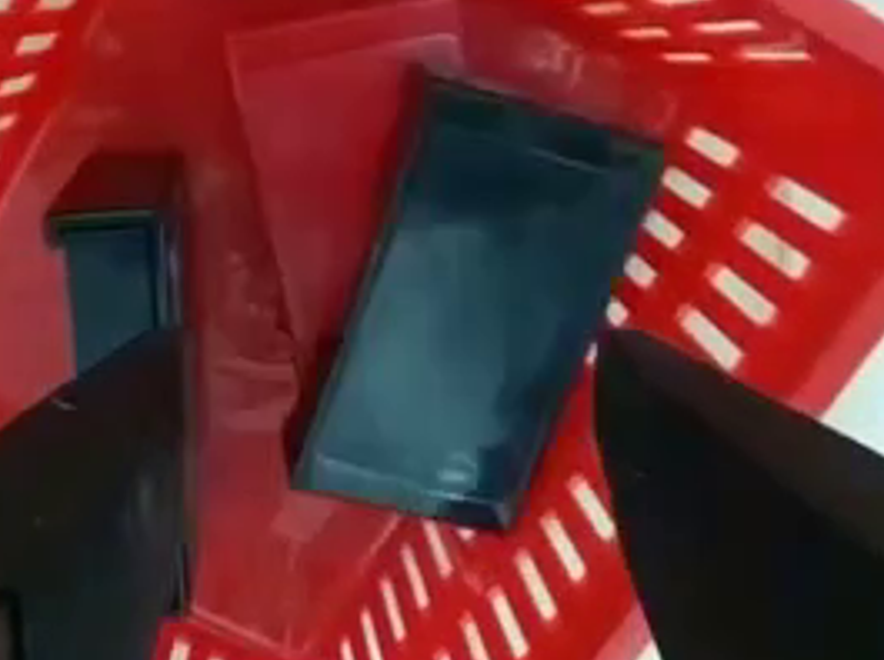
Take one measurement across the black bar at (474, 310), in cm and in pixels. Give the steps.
Actual size ≈ 6.1 cm
Edges: (405, 512), (544, 109)
Apparent size = √((544 − 405)² + (512 − 109)²) = 426 px
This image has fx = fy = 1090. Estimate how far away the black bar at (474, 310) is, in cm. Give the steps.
Depth = focal length × actual size / apparent size = 1090 × 6.1 / 426 = 15.6 cm
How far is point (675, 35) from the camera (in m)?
0.140
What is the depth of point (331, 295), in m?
0.161
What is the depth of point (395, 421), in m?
0.151
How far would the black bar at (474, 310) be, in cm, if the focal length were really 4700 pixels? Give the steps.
Depth = focal length × actual size / apparent size = 4700 × 6.1 / 426 = 67.3 cm
